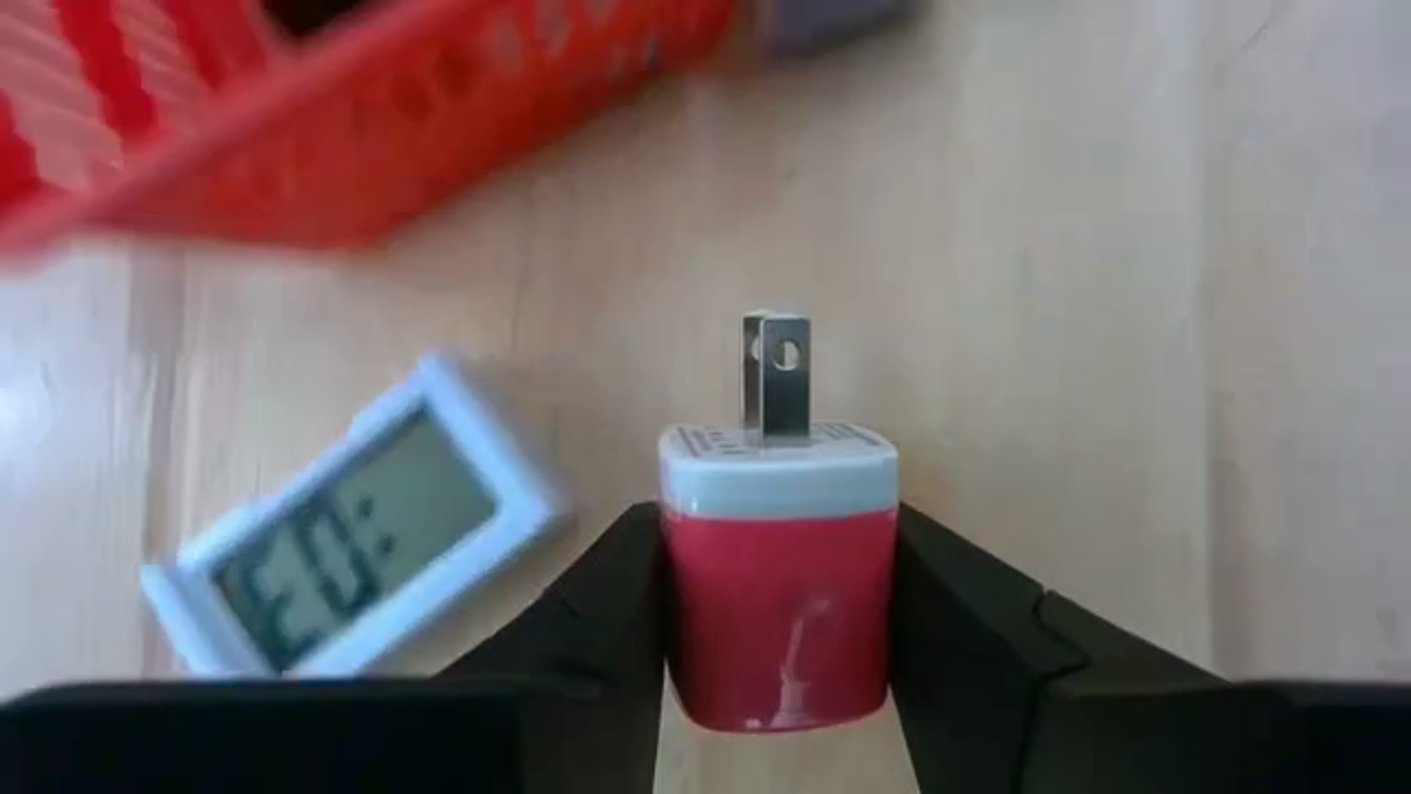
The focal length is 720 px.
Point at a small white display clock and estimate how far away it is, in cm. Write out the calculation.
Position in the image: (353, 541)
Edges: (188, 668), (511, 430)
Size in pixels = √((511 - 188)² + (668 - 430)²) = 401 px
True size ≈ 6.2 cm
Depth = focal length × true size / size in pixels = 720 × 6.2 / 401 = 11.1 cm
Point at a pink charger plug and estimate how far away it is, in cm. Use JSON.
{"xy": [777, 578], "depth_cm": 8.2}
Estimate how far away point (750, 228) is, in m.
0.13
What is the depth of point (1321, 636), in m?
0.12
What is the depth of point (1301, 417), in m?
0.12
